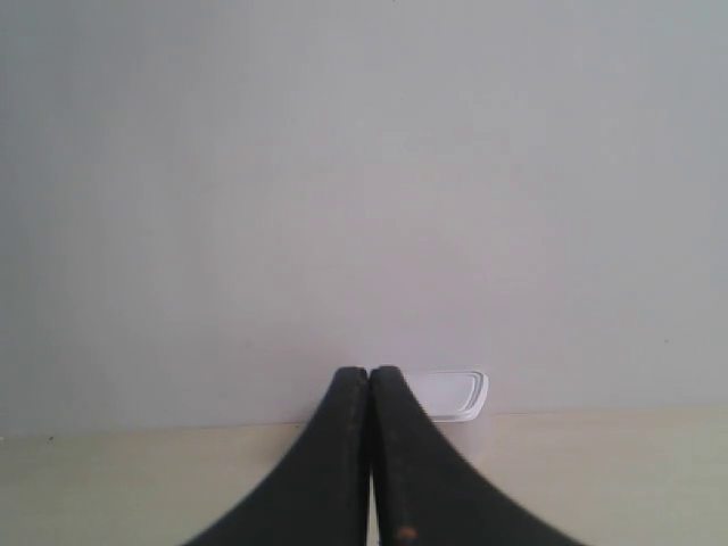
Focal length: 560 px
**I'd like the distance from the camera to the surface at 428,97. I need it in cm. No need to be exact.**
63 cm

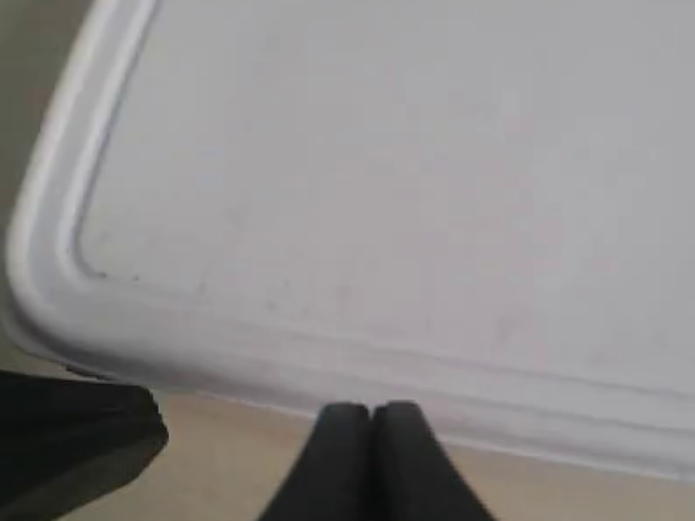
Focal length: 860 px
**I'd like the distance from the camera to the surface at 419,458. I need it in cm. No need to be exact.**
10 cm

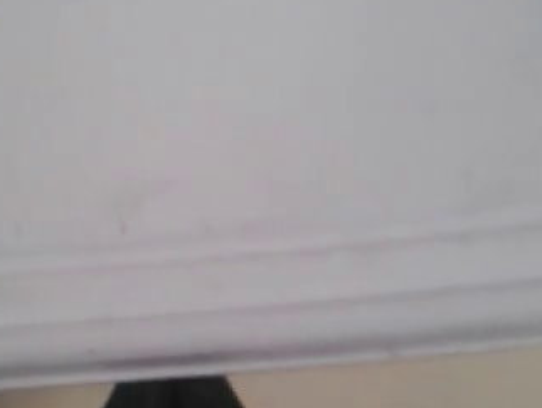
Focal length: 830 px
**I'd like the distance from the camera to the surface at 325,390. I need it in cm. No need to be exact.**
17 cm

